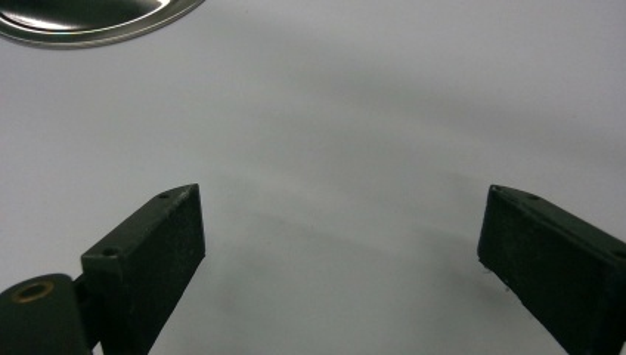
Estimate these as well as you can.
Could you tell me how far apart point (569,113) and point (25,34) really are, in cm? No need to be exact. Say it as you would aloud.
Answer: twenty-six centimetres
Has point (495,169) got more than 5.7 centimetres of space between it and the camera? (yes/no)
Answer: yes
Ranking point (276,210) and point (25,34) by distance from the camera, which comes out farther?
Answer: point (25,34)
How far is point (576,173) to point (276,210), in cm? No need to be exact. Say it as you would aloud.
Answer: twelve centimetres
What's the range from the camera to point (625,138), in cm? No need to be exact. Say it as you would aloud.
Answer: thirteen centimetres
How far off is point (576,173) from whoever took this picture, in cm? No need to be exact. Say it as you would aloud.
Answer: twelve centimetres
